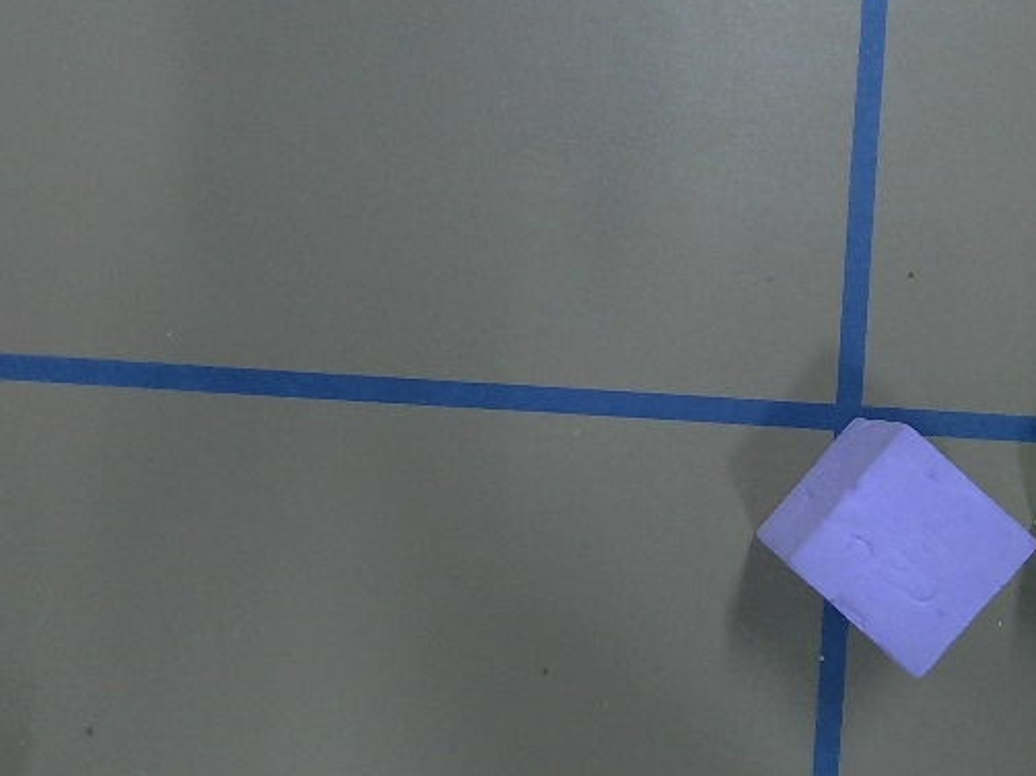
Between the purple cube at (884, 530) and the image centre, which has the smaller pixel x-coordinate, the object or the centre?
A: the centre
B: the object
-> A
Would turning the camera left reduce the error in centring the purple cube at (884, 530)?
A: yes
B: no
-> B
